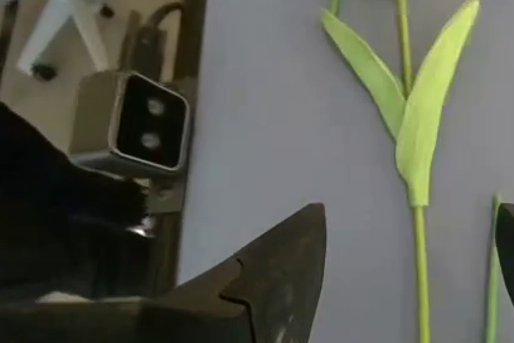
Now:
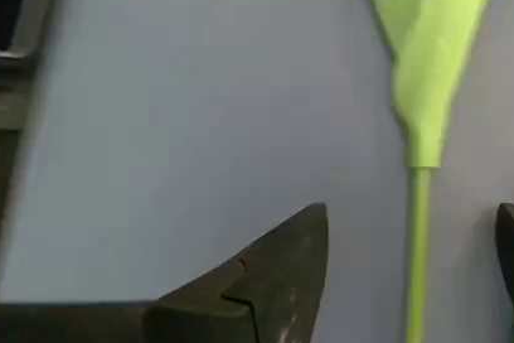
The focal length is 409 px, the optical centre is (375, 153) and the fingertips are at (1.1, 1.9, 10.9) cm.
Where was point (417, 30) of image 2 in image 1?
[405, 126]
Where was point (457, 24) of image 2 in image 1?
[430, 117]
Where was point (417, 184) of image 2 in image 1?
[416, 218]
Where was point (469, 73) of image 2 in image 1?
[441, 143]
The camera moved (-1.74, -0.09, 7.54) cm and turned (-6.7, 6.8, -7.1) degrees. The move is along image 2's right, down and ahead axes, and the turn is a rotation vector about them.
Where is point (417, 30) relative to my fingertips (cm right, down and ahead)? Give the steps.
Same point in image 1: (405, 126)
Lens distortion: small
With the camera's turn undone = (405, 126) rotated by (6.7, -6.8, 7.1) degrees = (363, 79)
Shift in x = 363 - 417 = -54 px
Pixels from centre = 363 - 375 = -12 px
Depth = (focal length * move right - pixels from centre * move ahead) / shift = (409 * (-1.74) - (-12) * 7.54) / (-54) = (-711.66 - (-90.48)) / (-54) = -621.18 / (-54) = 11.5 cm
Right of the camera = (x - centre x) * depth / focal length = (417 - 375) * 11.5 / 409 = 1.2 cm
Down from the camera = (y - centre y) * depth / focal length = (30 - 153) * 11.5 / 409 = -3.5 cm
Offset = (right, down, depth) - fingertips = (1.2, -3.5, 11.5) - (1.1, 1.9, 10.9) = (0.1, -5.4, 0.6) cm
Between the fingers? no
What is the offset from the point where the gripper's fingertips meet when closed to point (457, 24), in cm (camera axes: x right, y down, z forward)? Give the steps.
Same point in image 1: (430, 117)
Lens distortion: small
With the camera's turn undone = (430, 117) rotated by (6.7, -6.8, 7.1) degrees = (389, 73)
Shift in x = 389 - 457 = -68 px
Pixels from centre = 389 - 375 = 14 px
Depth = (focal length * move right - pixels from centre * move ahead) / shift = (409 * (-1.74) - 14 * 7.54) / (-68) = (-711.66 - 105.56) / (-68) = -817.22 / (-68) = 12.0 cm
Right of the camera = (x - centre x) * depth / focal length = (457 - 375) * 12.0 / 409 = 2.4 cm
Down from the camera = (y - centre y) * depth / focal length = (24 - 153) * 12.0 / 409 = -3.8 cm
Offset = (right, down, depth) - fingertips = (2.4, -3.8, 12.0) - (1.1, 1.9, 10.9) = (1.3, -5.7, 1.1) cm
Between the fingers? no
